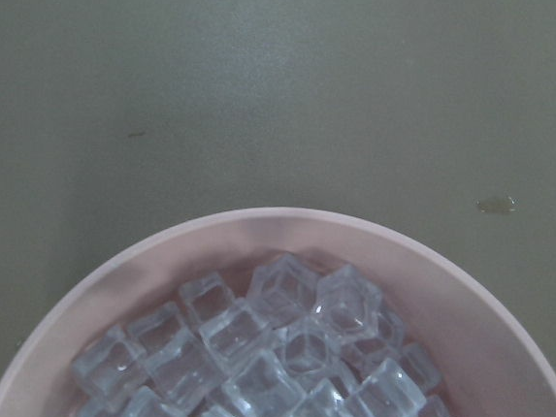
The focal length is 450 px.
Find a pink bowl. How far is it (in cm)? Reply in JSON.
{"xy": [501, 389], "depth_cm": 16.8}
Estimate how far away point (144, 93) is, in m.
0.276
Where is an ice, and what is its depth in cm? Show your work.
Location: (108, 369)
Edge pixels: (91, 347), (134, 390)
Size in the image = sqrt((134 - 91)^2 + (390 - 347)^2) = 61 px
True size ≈ 2.5 cm
Depth = focal length * true size / size in the image = 450 * 2.5 / 61 = 18.4 cm
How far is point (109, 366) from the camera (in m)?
0.184
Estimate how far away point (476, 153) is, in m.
0.271
